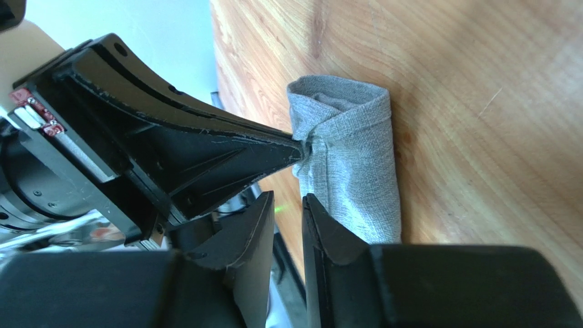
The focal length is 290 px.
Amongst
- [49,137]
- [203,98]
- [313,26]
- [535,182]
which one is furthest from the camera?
[203,98]

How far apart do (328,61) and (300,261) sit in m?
0.249

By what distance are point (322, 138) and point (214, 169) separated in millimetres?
63

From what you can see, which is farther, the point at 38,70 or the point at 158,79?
the point at 158,79

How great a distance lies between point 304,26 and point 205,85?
472mm

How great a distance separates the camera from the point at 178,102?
0.512 ft

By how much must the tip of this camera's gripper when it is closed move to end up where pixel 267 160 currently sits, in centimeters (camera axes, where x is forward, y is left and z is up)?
(2.5, 1.2, 1.9)

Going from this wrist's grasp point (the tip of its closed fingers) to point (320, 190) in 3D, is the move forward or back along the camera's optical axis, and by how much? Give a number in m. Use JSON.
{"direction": "forward", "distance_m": 0.024}

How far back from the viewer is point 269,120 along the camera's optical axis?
12.47 inches

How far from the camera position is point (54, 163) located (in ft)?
0.407

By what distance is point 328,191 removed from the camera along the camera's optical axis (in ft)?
0.564

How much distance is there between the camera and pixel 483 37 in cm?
9.1

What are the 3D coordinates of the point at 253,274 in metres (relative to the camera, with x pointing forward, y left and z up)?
(0.065, 0.008, -0.025)

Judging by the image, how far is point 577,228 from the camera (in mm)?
81

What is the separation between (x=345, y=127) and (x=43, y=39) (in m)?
0.147

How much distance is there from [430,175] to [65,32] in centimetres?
56.3

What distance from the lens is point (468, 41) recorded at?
0.314ft

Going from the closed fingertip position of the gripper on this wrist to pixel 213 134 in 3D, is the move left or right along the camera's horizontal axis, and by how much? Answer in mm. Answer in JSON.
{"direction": "left", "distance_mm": 38}

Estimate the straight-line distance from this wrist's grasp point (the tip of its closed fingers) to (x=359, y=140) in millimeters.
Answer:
46

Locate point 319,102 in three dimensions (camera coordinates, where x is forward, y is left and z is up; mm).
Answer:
(150, -17, 31)

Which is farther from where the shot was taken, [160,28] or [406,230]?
[160,28]

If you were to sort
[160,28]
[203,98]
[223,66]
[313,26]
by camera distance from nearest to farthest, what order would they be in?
[313,26]
[223,66]
[160,28]
[203,98]

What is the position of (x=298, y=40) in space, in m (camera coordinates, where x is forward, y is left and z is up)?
(0.209, -0.007, 0.088)

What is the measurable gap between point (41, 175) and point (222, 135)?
0.088m

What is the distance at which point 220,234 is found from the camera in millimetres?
92

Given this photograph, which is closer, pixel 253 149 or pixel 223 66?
pixel 253 149

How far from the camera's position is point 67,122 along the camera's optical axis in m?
0.116
